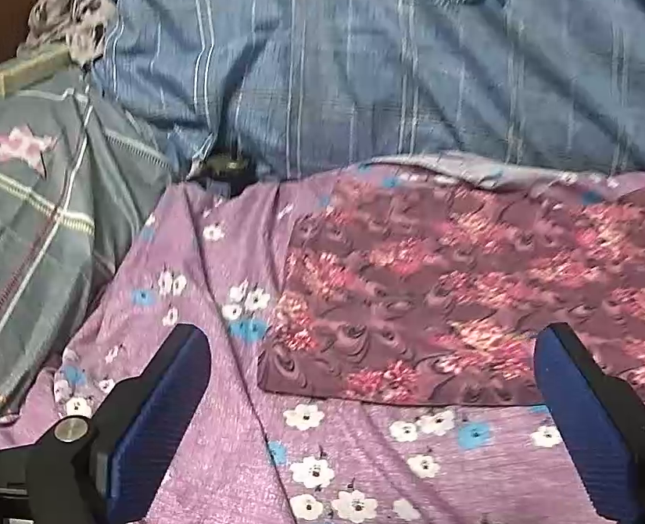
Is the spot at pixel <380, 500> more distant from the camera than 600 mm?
no
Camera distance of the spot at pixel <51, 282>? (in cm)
It's roughly 39.5 cm from the lens.
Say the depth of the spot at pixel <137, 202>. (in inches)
Around 21.0 in.
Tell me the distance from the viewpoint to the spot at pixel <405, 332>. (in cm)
About 35.0 cm.
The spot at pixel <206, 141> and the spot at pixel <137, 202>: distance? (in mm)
Roughly 137 mm in a straight line.
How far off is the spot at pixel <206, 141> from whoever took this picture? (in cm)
The spot at pixel <206, 141> sits about 61.6 cm away.
